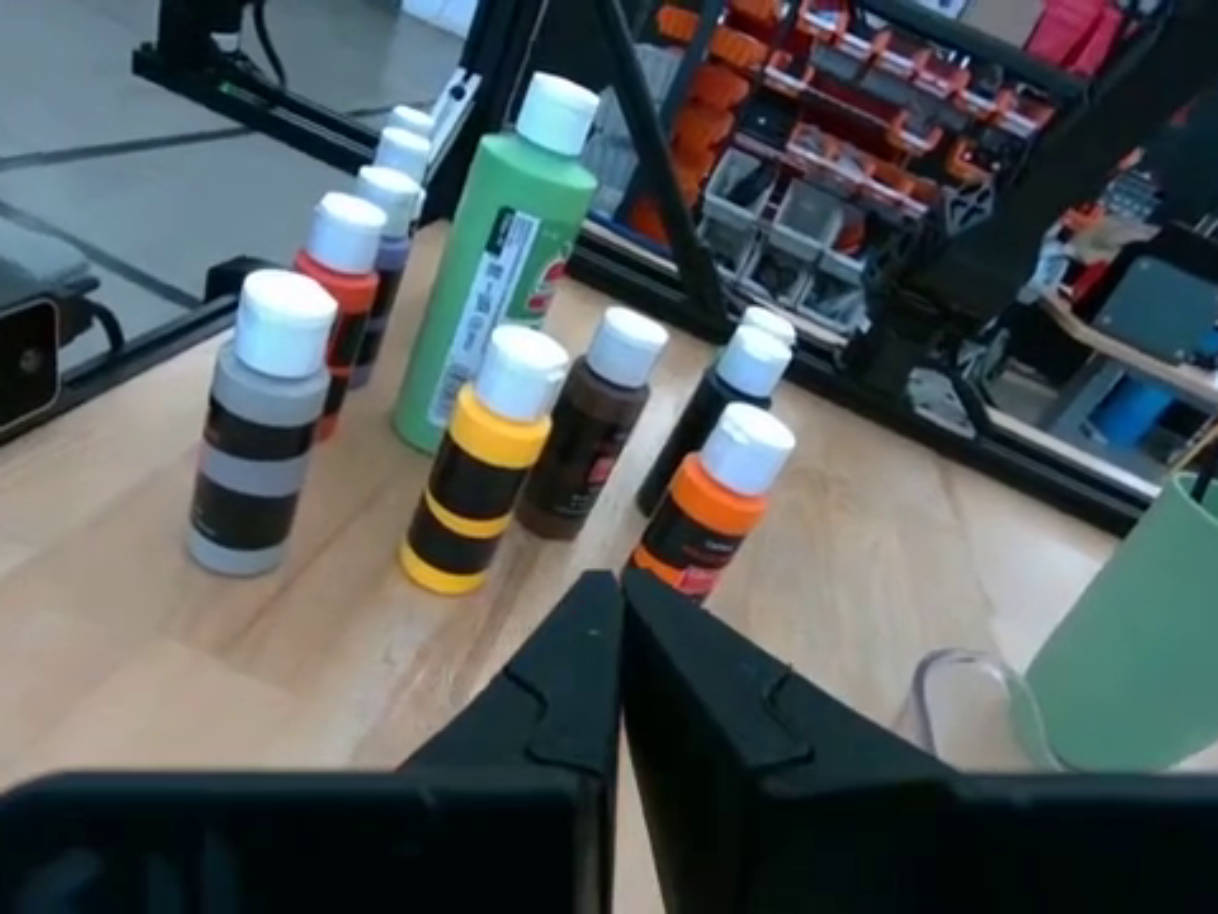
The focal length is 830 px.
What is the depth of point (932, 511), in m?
0.528
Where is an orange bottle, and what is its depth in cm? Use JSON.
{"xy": [709, 516], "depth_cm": 28.5}
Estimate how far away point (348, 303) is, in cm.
31.5
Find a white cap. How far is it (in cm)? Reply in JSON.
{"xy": [285, 303], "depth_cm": 23.1}
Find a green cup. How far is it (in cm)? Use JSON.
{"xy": [1198, 635], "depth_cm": 30.8}
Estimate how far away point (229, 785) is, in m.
0.035
